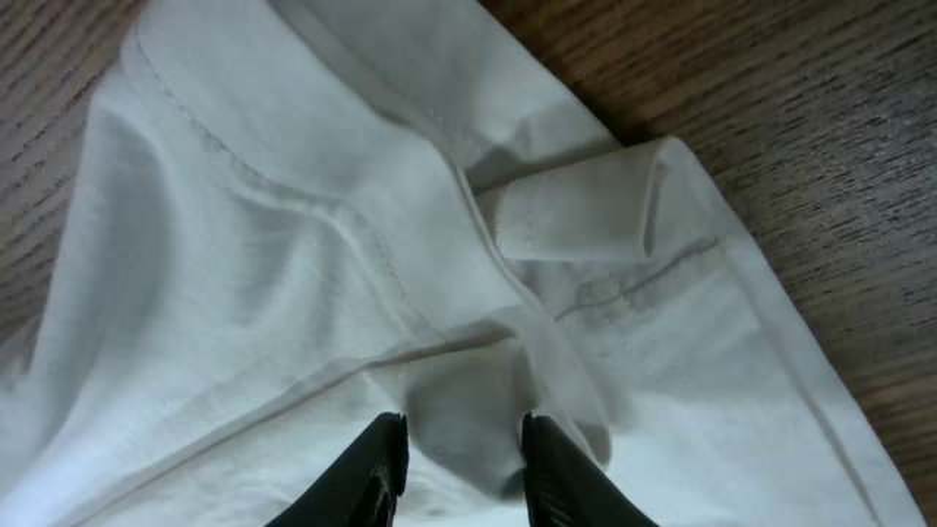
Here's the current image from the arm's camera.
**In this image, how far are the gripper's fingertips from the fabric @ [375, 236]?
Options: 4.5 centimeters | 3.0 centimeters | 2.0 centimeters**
4.5 centimeters

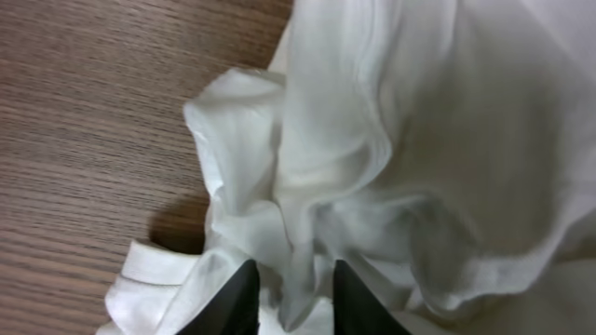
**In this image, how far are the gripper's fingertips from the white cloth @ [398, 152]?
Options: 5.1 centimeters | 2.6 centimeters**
5.1 centimeters

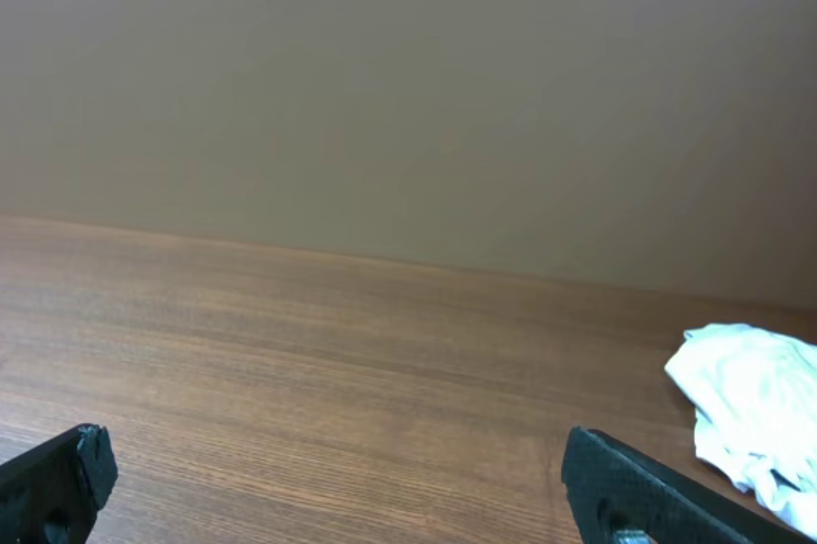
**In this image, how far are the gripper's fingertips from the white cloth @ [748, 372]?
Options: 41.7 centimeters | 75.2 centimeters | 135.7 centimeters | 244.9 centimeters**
41.7 centimeters

